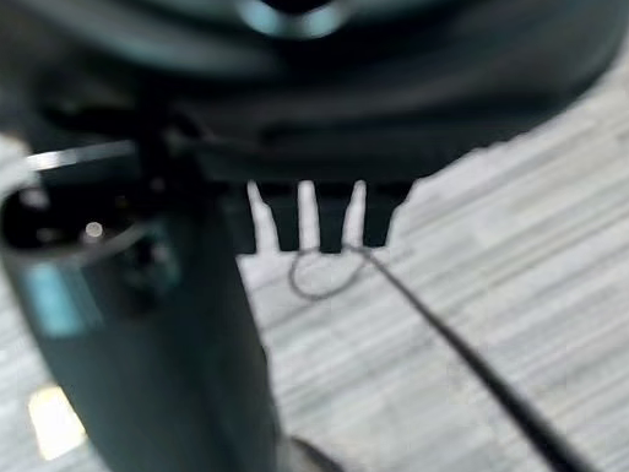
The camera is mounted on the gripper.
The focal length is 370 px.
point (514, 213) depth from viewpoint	69 cm.
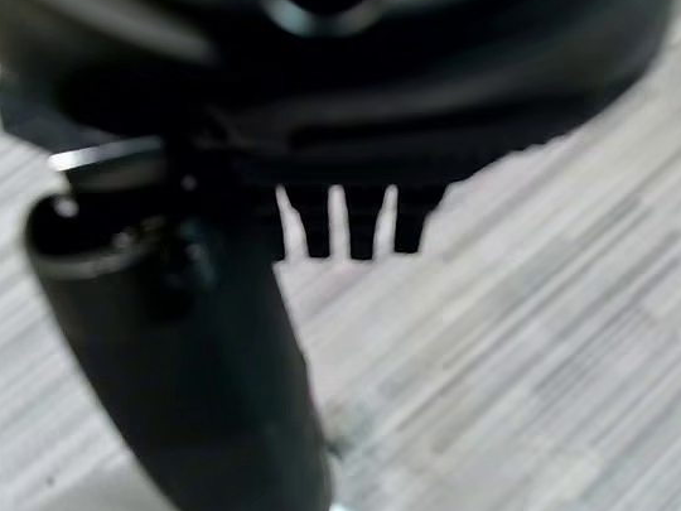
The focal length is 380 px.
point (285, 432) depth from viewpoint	8 cm.
